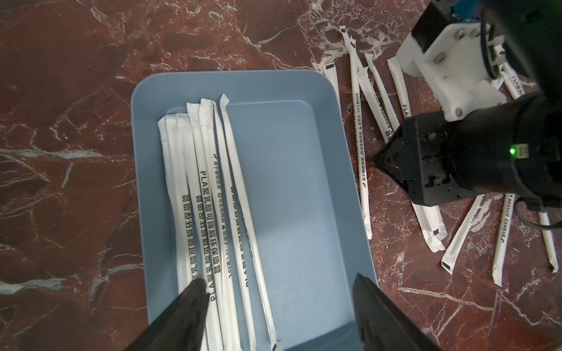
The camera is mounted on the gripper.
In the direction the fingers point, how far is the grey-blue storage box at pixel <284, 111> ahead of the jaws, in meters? 0.171
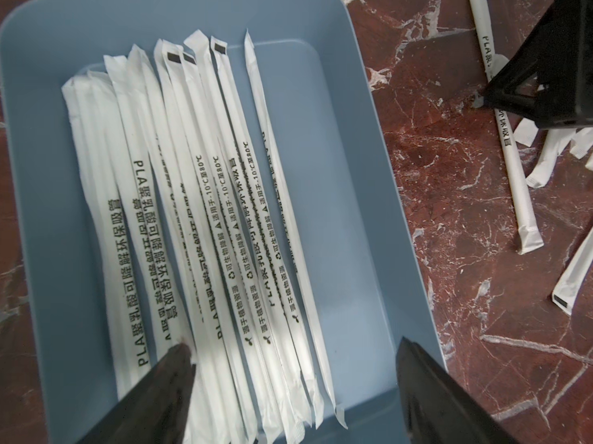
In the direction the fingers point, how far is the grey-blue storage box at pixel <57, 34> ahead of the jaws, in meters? 0.109
